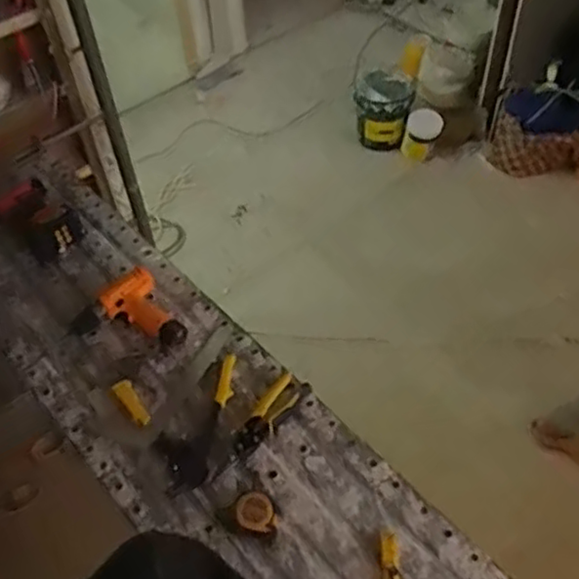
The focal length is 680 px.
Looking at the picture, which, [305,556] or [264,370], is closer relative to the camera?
[305,556]

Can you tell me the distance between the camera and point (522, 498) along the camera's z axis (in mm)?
2716

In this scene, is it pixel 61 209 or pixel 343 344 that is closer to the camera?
pixel 61 209

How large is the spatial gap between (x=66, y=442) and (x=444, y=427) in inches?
57.50

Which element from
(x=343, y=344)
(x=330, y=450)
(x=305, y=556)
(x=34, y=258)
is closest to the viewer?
(x=305, y=556)

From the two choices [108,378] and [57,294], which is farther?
[57,294]

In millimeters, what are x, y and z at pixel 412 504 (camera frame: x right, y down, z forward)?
(197, 344, 1100)

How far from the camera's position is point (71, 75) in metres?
1.66

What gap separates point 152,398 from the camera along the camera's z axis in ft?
4.08

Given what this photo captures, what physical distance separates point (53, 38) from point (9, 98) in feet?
0.75

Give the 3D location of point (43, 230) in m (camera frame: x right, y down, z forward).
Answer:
(-0.546, -0.130, 1.492)

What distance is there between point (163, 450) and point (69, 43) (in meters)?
1.02

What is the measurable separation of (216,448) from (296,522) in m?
0.18

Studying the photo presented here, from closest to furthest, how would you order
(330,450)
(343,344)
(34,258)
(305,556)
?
(305,556) → (330,450) → (34,258) → (343,344)

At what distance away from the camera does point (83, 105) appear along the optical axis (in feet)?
5.59

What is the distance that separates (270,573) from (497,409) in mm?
1868

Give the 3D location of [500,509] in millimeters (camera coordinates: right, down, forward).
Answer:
(833, 868, 2726)

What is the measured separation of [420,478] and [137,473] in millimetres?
1788

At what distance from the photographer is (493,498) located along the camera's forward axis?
107.41 inches

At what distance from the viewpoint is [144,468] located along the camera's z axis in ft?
3.85

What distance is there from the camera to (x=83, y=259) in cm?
150.4

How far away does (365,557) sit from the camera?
41.06 inches

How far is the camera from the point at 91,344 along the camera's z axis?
131.6 cm
